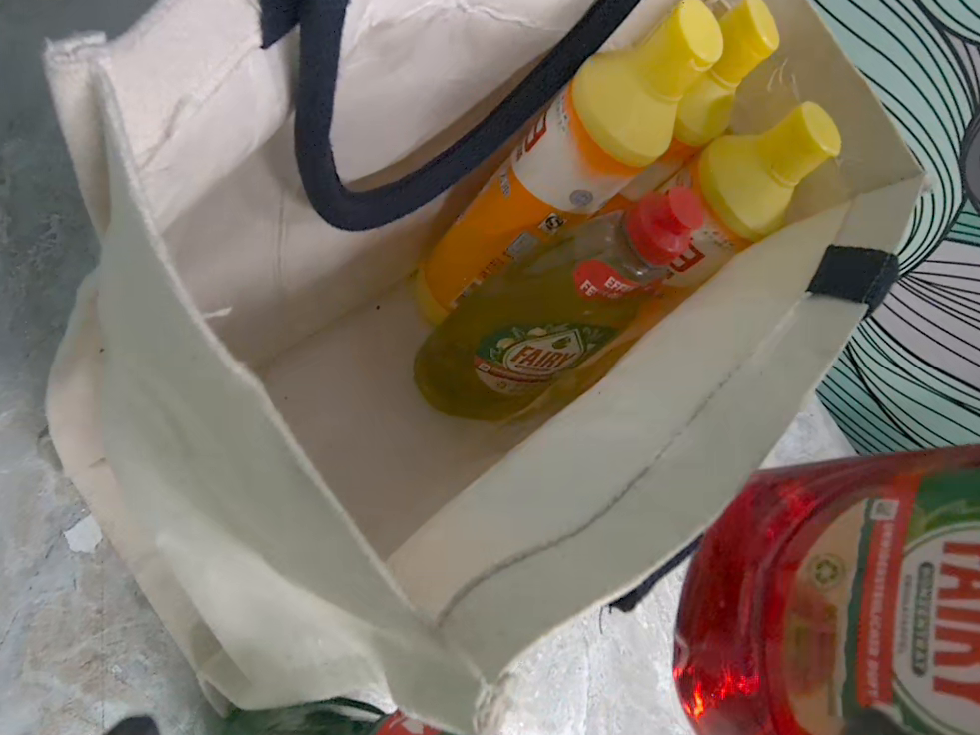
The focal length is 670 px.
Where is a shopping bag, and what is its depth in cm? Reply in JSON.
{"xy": [355, 542], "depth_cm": 13.8}
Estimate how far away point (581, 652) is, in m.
0.43
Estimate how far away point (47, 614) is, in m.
0.30
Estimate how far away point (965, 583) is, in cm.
15.3
